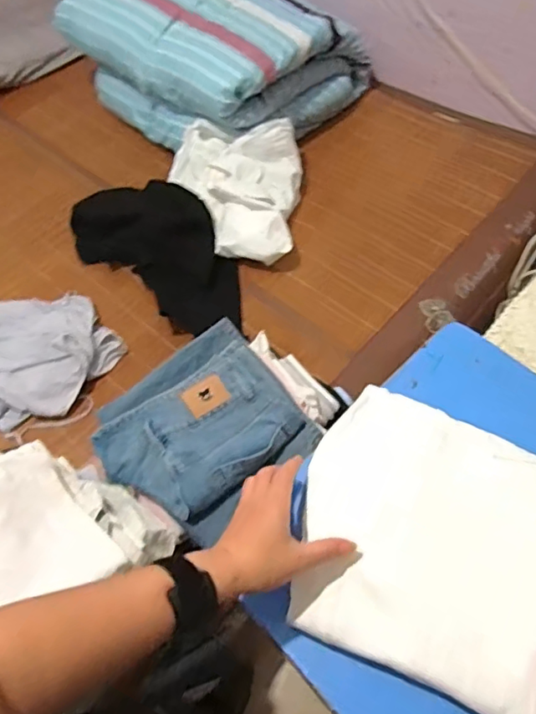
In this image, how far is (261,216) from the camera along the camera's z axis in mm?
1174

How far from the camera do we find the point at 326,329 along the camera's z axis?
3.687 feet

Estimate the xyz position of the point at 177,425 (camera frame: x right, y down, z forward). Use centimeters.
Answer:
(-12.7, 9.6, 80.2)

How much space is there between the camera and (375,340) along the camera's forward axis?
1.09 meters

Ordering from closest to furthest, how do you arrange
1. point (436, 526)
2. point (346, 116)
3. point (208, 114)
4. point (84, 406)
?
point (436, 526) < point (84, 406) < point (208, 114) < point (346, 116)

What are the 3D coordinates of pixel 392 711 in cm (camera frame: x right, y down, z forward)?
(10.7, 30.2, 49.7)

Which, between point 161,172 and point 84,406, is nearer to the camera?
point 84,406

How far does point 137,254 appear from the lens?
4.144 feet

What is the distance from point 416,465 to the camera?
0.56m

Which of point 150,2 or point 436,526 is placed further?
point 150,2

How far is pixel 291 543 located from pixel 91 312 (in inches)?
32.22

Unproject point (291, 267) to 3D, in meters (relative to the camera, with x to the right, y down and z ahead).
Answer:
(0.051, -0.197, 1.214)

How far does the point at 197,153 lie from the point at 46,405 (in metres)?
0.66

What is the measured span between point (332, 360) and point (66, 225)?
0.74 meters

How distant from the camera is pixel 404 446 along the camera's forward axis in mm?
564

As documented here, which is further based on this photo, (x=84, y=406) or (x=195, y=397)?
(x=84, y=406)

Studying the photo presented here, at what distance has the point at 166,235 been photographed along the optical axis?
1.26m

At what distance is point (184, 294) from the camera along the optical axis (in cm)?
123.0

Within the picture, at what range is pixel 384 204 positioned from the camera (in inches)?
49.82

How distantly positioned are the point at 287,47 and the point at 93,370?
79.1cm

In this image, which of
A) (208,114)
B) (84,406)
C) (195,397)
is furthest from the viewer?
(208,114)

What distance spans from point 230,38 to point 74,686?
48.87 inches

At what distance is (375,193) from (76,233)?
0.69 metres
